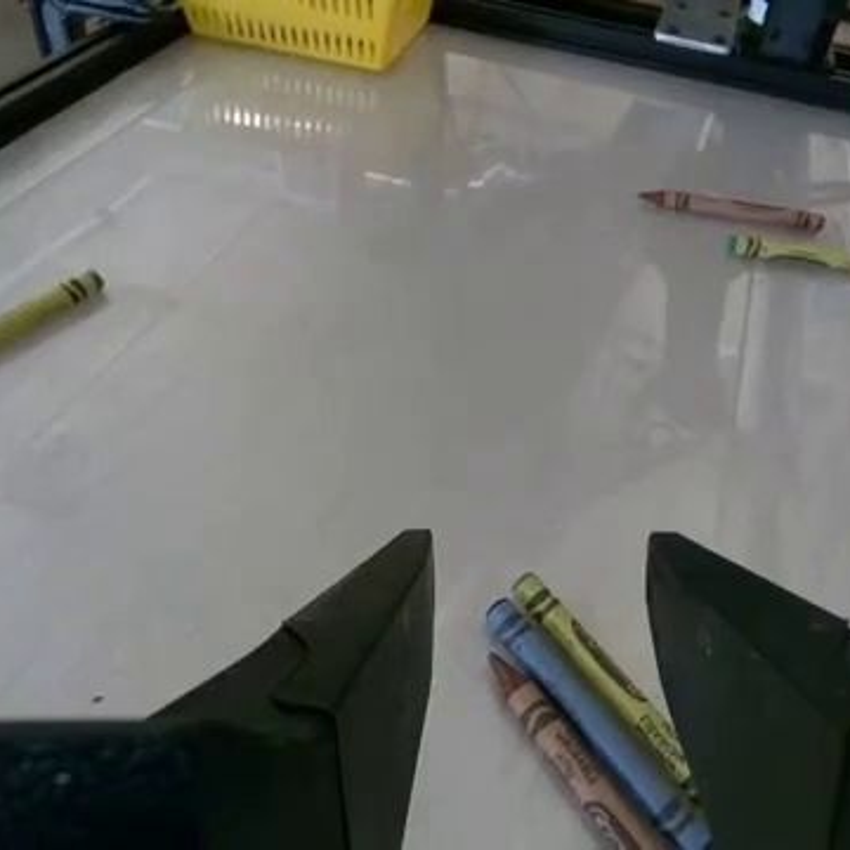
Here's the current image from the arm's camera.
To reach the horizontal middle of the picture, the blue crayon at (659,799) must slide left.
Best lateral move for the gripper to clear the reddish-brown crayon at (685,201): left.
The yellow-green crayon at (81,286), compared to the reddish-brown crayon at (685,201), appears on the left side in the image.
